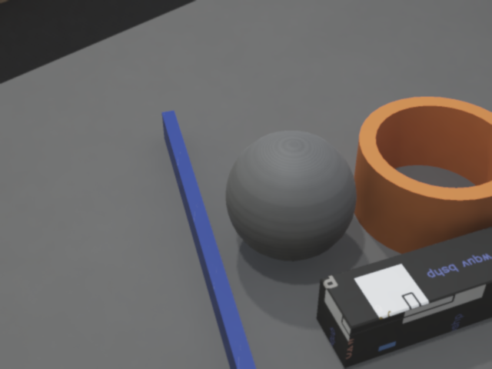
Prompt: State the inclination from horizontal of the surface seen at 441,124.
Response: ~90°

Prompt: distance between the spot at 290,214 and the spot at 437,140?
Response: ~14 cm

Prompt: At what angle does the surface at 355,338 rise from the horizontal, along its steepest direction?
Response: ~90°

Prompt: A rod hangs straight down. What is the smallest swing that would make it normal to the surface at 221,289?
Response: ~0°

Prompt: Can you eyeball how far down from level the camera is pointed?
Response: ~42°

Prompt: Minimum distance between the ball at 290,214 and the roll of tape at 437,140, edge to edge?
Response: ~1 cm

